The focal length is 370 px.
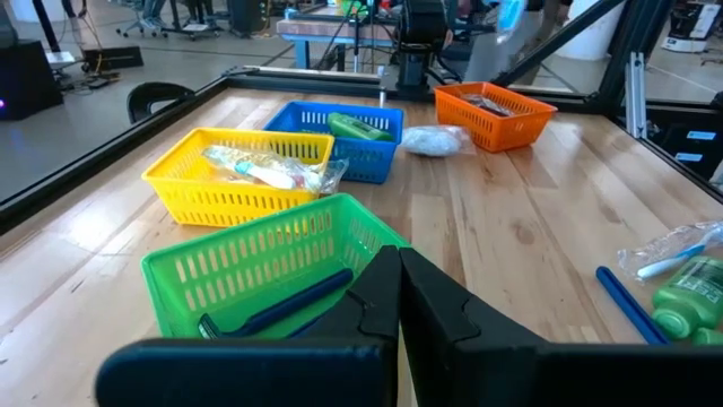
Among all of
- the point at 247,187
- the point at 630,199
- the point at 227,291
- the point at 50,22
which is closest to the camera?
the point at 227,291

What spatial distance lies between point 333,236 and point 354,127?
0.595 feet

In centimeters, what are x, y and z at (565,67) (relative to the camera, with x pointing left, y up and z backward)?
(-157.7, 109.3, -284.1)

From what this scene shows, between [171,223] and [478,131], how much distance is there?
1.339 feet

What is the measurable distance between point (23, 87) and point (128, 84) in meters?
0.768

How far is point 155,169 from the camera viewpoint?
0.321m

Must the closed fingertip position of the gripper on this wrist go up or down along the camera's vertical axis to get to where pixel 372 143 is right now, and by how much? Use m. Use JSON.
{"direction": "up", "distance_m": 0.087}

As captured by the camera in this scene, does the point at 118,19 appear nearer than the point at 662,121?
No

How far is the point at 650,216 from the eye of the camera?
396 mm

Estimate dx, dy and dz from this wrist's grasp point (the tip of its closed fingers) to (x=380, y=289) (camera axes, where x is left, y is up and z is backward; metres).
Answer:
(0.007, 0.002, 0.034)

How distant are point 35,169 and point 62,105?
3.746 feet

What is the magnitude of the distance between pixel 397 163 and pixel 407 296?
0.404 metres

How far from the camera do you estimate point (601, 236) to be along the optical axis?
36.2cm

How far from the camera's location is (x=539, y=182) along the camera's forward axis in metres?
0.451

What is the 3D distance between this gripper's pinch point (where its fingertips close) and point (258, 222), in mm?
172

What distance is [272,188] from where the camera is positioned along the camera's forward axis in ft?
0.981

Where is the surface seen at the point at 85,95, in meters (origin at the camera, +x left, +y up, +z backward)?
(2.298, 0.918, -2.987)

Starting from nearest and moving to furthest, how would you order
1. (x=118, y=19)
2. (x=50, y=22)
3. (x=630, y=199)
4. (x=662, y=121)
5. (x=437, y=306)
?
1. (x=437, y=306)
2. (x=630, y=199)
3. (x=662, y=121)
4. (x=50, y=22)
5. (x=118, y=19)

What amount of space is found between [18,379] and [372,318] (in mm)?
272

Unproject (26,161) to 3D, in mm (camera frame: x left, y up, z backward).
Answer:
(1871, 254, -2010)

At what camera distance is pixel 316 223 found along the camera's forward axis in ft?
0.948

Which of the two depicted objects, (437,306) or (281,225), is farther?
(281,225)

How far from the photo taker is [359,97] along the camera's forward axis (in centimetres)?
70.8

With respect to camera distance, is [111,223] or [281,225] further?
[111,223]

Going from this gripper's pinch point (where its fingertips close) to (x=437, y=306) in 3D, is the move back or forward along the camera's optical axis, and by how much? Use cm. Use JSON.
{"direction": "back", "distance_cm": 4.1}

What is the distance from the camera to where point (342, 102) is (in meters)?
0.685

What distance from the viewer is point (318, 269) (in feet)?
0.988
